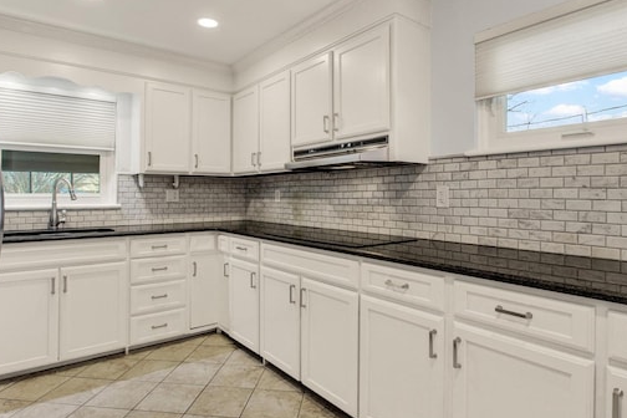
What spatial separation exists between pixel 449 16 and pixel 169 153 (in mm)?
2366

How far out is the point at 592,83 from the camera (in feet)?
5.86

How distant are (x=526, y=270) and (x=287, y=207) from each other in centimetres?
232

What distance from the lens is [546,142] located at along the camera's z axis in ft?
6.09

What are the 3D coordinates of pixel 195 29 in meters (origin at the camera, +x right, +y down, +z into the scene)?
(-0.87, -1.34, 2.79)

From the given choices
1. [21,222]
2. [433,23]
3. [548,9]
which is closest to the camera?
[548,9]

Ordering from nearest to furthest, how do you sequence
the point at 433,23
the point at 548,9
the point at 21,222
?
1. the point at 548,9
2. the point at 433,23
3. the point at 21,222

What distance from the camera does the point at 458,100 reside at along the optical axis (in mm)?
2174

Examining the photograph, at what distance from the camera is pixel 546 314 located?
128 cm

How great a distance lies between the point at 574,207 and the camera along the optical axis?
1750mm

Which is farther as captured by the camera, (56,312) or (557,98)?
(56,312)

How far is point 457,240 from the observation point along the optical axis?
2186 mm

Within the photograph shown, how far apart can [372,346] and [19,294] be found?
224cm

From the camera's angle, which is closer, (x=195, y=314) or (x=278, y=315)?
(x=278, y=315)

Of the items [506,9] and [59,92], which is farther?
[59,92]

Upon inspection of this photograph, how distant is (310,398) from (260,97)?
229cm

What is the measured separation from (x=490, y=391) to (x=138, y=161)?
295 centimetres

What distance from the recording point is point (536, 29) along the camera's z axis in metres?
1.87

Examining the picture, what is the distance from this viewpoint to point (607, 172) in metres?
1.65

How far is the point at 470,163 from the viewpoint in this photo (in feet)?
6.96

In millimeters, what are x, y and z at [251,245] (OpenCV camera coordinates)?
(-449, 264, 2783)

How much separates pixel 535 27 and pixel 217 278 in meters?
2.78

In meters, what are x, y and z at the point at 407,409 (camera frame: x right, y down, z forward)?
(0.41, 0.88, 1.73)
